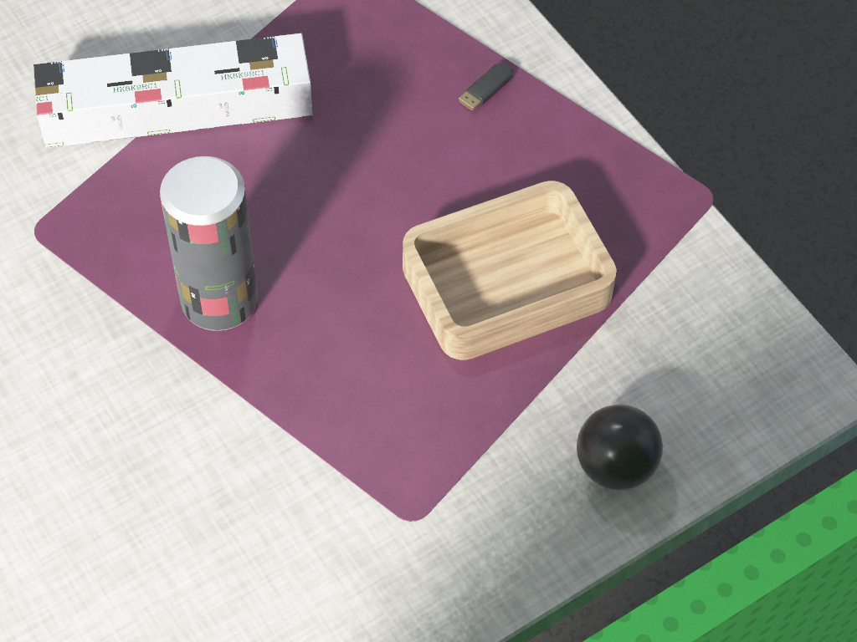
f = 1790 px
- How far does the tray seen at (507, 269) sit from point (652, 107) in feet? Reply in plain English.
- I'd say 3.1 ft.
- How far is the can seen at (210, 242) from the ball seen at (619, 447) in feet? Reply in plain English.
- Roughly 0.9 ft in a straight line.
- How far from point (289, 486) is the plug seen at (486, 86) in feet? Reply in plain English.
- Looks like 1.2 ft.
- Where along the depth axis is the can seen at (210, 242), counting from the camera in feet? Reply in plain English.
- I'd estimate 3.7 ft.
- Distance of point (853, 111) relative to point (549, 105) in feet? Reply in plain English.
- Roughly 3.0 ft.
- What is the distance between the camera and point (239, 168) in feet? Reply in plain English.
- Around 4.2 ft.
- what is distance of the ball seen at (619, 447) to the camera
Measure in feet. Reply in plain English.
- Close to 3.7 ft.
